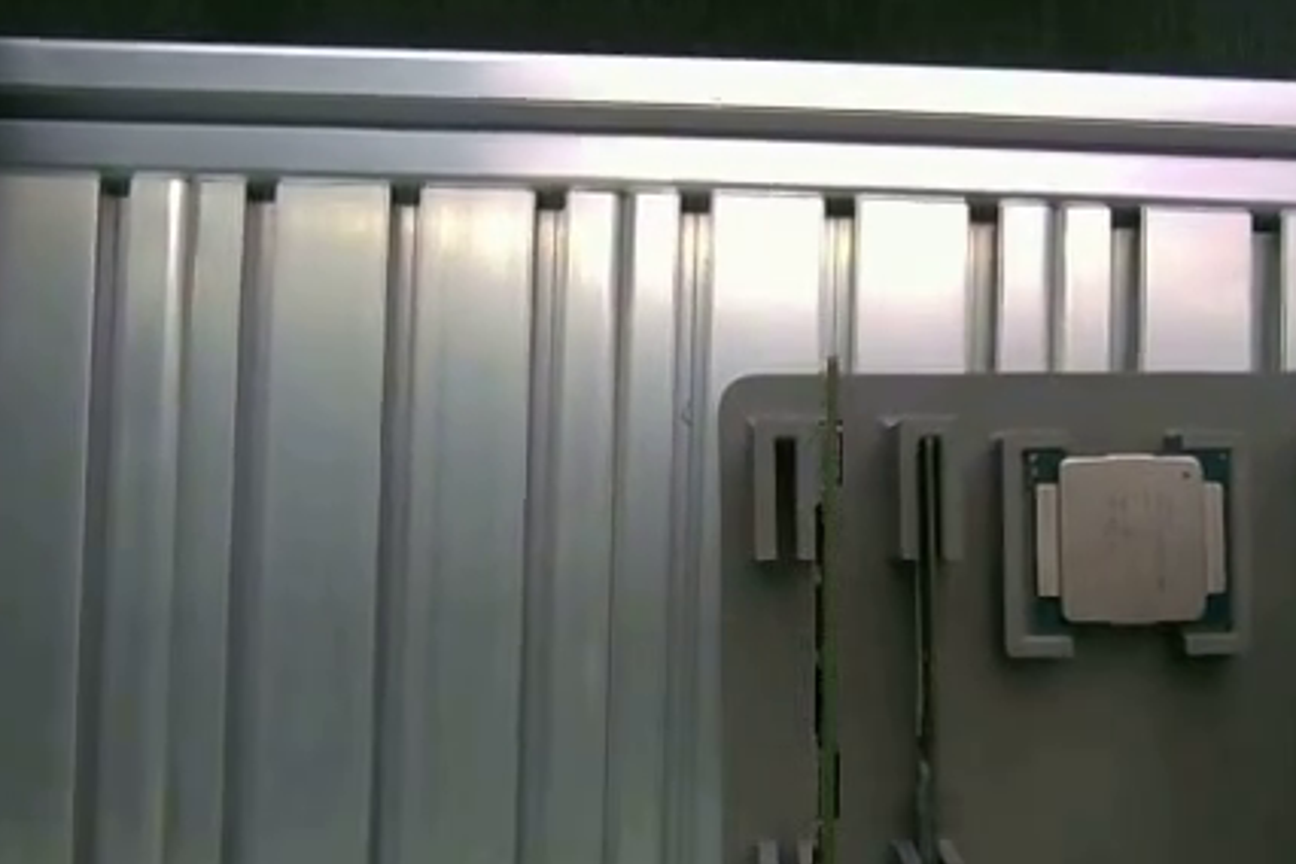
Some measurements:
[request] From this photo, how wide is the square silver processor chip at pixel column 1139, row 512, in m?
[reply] 0.043 metres
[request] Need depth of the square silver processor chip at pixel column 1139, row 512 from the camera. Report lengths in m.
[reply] 0.308 metres
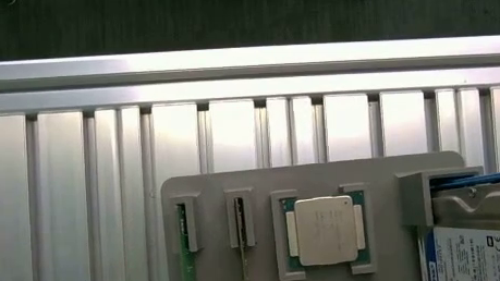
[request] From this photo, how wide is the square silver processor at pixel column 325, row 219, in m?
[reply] 0.039 metres
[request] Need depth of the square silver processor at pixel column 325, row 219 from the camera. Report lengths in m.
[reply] 0.276 metres
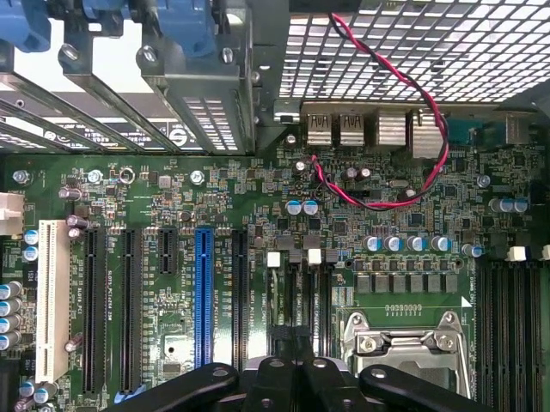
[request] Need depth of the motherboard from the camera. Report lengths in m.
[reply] 0.185 metres
